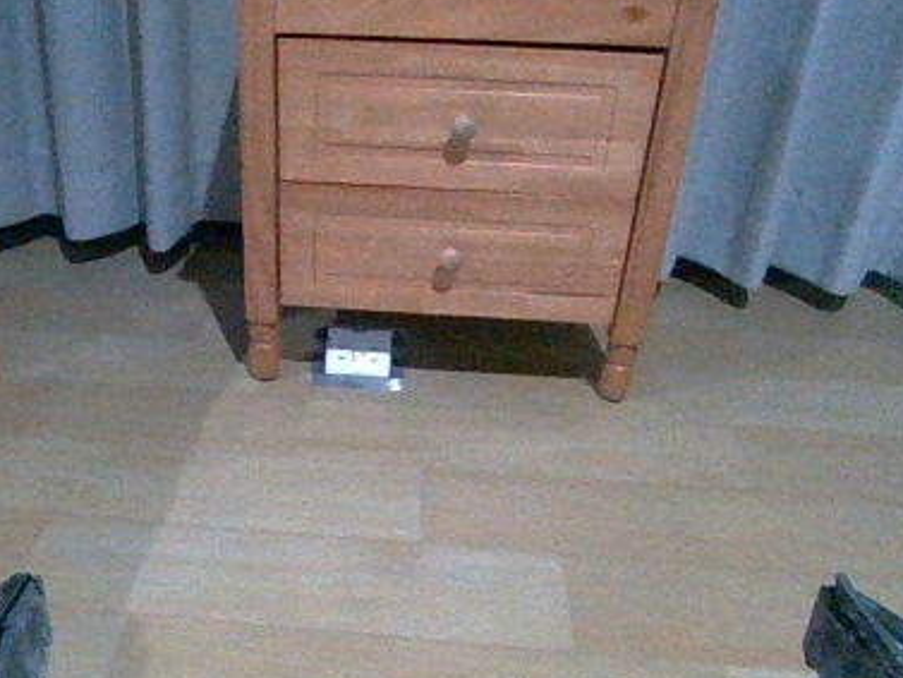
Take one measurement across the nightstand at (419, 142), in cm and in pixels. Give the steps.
True size ≈ 43.1 cm
Edges: (243, 132), (683, 159)
Apparent size = sqrt((683 - 243)^2 + (159 - 132)^2) = 441 px
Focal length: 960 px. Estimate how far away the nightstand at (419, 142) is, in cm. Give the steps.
Distance from the camera = focal length * true size / apparent size = 960 * 43.1 / 441 = 93.8 cm
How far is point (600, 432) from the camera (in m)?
1.08
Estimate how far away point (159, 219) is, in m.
1.31
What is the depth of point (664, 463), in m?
1.02
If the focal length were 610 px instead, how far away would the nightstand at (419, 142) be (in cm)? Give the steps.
Distance from the camera = focal length * true size / apparent size = 610 * 43.1 / 441 = 59.6 cm
